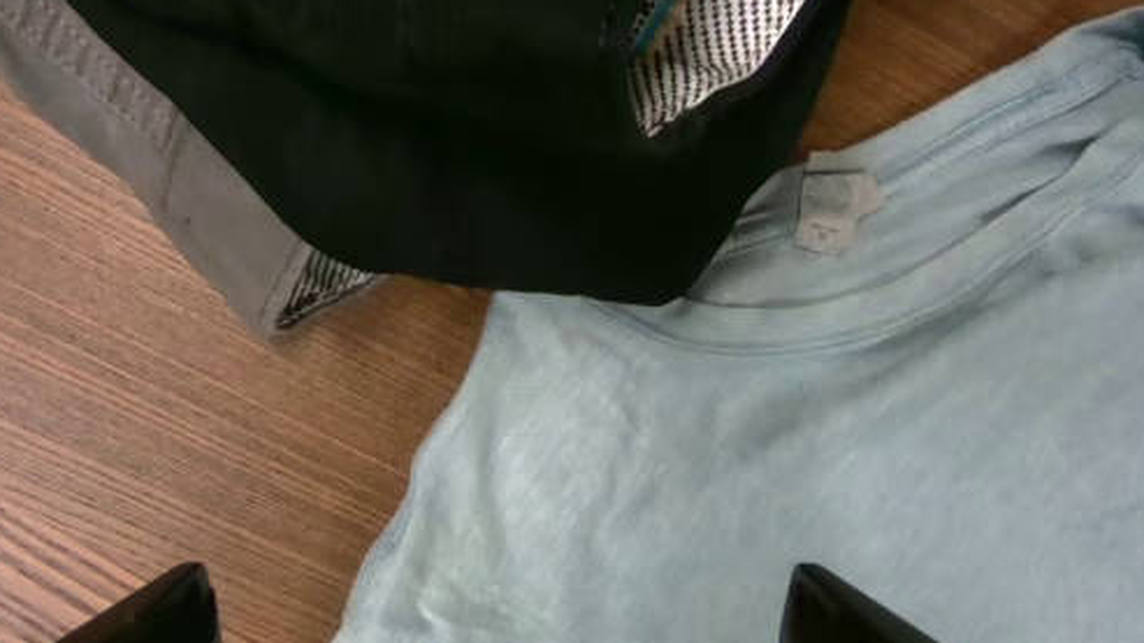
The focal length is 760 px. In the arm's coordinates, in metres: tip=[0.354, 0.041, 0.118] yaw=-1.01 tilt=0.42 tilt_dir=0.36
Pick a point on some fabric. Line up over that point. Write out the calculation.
Fabric: at (931, 414)
Going straight down, the gripper lands at: (464, 431)
Error right in the picture ~ 0.150 m
Error up in the picture ~ 0.004 m
Picture right, in the arm's axes = (cos(yaw), sin(yaw)) = (cos(-1.01), sin(-1.01)) = (0.532, -0.847)
Picture up, in the arm's axes = (-sin(yaw), cos(yaw)) = (0.847, 0.532)
Move = error right * picture right + error up * picture up = 0.150 * (0.532, -0.847) + 0.004 * (0.847, 0.532) = (0.083, -0.125) m
New position = tip + move = (0.354, 0.041) + (0.083, -0.125) = (0.437, -0.084) m
Length of the move = sqrt(0.083**2 + (-0.125)**2) = 0.150 m
Already lined up (within 0.02 m)? 0.150 >= 0.02, so no
